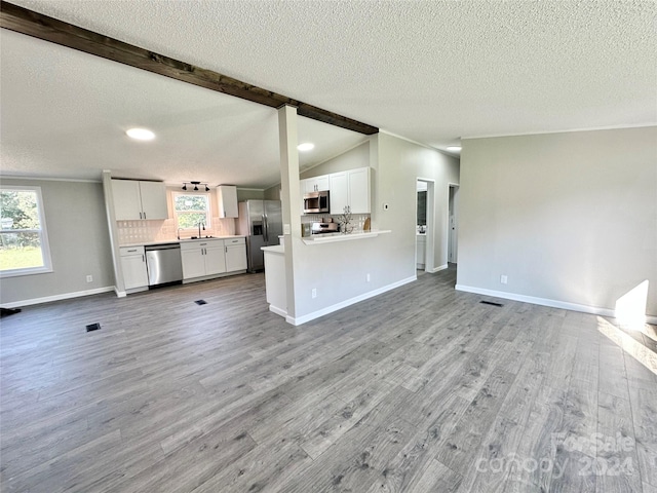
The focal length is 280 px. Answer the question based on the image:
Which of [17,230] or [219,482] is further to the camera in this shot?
[17,230]

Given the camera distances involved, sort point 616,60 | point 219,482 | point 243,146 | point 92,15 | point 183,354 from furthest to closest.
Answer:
point 243,146 → point 183,354 → point 616,60 → point 92,15 → point 219,482

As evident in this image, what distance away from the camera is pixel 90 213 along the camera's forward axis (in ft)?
17.0

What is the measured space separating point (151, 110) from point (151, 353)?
8.55 ft

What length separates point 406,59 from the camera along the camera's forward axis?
2240 millimetres

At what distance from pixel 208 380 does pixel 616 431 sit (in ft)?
9.66

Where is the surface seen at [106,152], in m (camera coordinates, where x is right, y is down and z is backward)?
(-3.19, -1.35, -3.99)

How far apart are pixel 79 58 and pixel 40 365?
9.33 feet

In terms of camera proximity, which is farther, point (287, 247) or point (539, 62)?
point (287, 247)

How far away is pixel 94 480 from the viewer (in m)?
1.52

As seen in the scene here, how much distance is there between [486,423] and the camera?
73.2 inches

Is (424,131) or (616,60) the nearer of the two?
(616,60)

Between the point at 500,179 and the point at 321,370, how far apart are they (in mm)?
3914

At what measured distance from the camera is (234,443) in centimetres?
175

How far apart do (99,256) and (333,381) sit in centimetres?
539

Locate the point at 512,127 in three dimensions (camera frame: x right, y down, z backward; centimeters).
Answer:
(258, -166, -389)

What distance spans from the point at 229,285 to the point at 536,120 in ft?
18.7

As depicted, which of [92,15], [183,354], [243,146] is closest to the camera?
[92,15]

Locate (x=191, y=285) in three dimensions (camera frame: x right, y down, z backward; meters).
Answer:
(-2.87, 0.81, -5.81)

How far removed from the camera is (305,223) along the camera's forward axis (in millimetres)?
6230

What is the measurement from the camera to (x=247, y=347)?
299cm

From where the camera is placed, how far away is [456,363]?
8.49 ft
